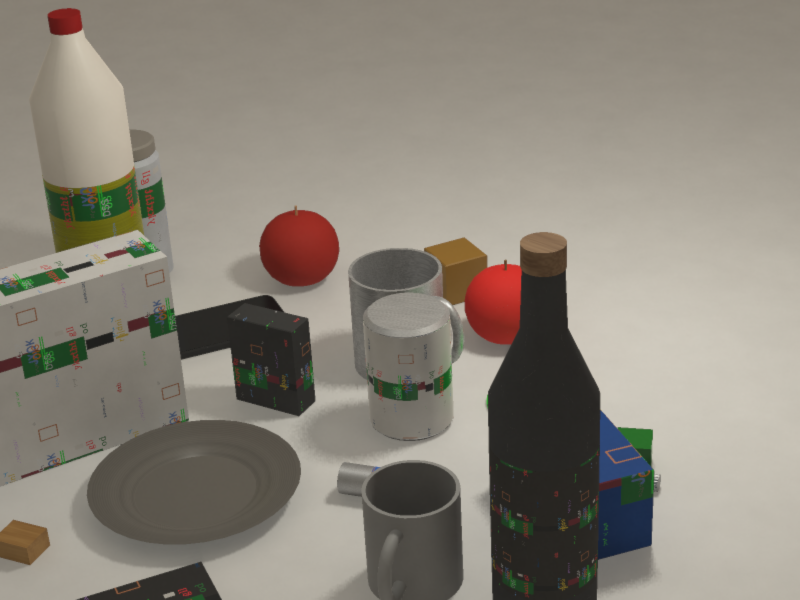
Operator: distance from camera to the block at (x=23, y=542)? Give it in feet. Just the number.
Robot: 3.9
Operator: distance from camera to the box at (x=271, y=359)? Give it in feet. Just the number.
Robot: 4.4
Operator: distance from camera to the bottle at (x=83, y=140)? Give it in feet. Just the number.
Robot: 4.7
